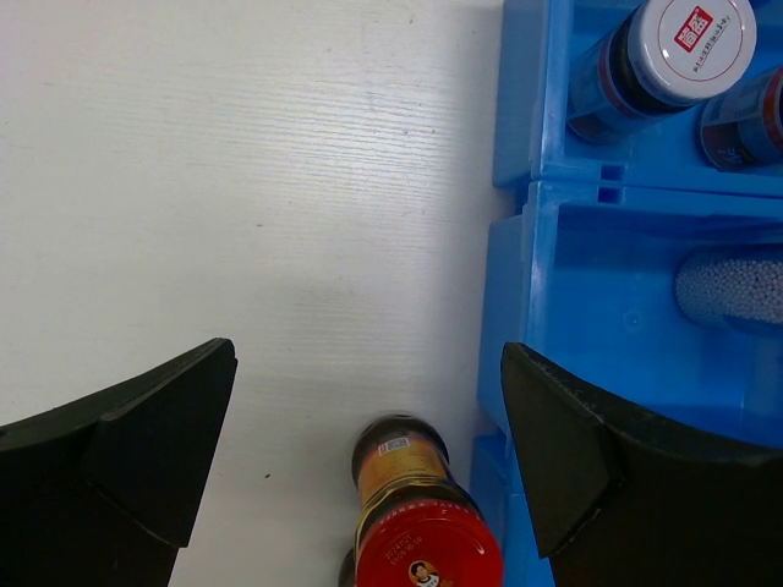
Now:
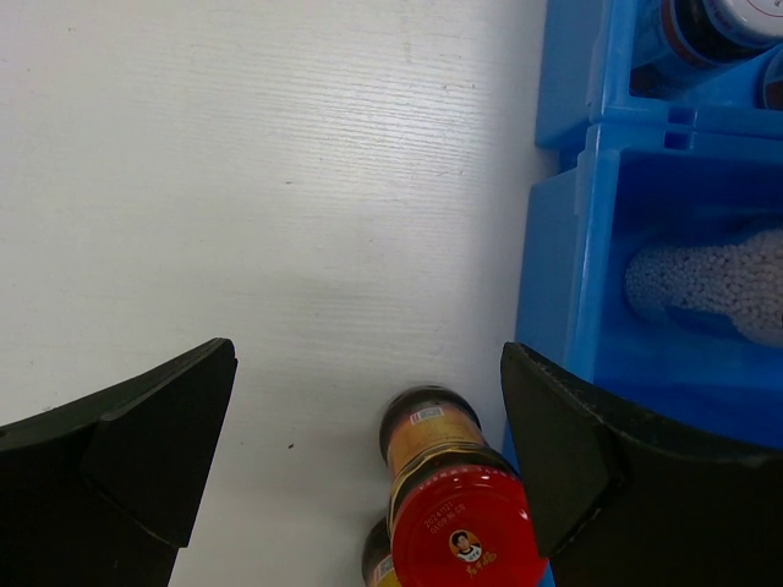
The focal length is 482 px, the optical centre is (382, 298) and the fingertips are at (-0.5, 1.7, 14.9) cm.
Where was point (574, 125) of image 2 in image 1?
[524, 172]
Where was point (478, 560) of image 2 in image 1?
out of view
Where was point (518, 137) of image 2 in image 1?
[476, 178]
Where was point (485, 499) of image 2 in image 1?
[442, 532]
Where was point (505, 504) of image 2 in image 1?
[462, 536]
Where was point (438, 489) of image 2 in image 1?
[398, 523]
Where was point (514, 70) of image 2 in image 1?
[471, 115]
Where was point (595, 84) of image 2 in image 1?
[535, 144]
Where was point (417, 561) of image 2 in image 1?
out of view
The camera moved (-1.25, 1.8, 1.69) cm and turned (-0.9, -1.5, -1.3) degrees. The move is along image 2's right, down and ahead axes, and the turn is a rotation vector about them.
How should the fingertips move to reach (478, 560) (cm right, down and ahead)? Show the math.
Match in image 1: out of view, so can't triangulate
Depth by eye ≈ 19.4 cm
Right of the camera ≈ 3.9 cm
Down from the camera ≈ 10.7 cm
Offset = (right, down, depth) - fingertips = (3.9, 10.7, 19.4) - (-0.5, 1.7, 14.9) = (4.4, 9.0, 4.5) cm
If I closed now, would that point be between the fingertips? no
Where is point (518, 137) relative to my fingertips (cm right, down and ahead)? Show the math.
Match in image 1: (476, 178)
Lens distortion: small
Corrected for the turn = (476, 178) rotated by (0.9, 1.5, 1.3) degrees = (492, 172)
Parallax in y = 172 - 137 = 35 px
Pixels from centre = 172 - 298 = -126 px
Depth = (focal length × move down - pixels from centre × move ahead) / parallax = (482 × 1.8 - (-126) × 1.69) / 35 = (867.6 - (-212.94)) / 35 = 1080.54 / 35 = 30.9 cm
Right of the camera = (x - centre x) × depth / focal length = (518 - 382) × 30.9 / 482 = 8.7 cm
Down from the camera = (y - centre y) × depth / focal length = (137 - 298) × 30.9 / 482 = -10.3 cm
Offset = (right, down, depth) - fingertips = (8.7, -10.3, 30.9) - (-0.5, 1.7, 14.9) = (9.2, -12.0, 16.0) cm
If I closed now, would that point be between the fingertips? no
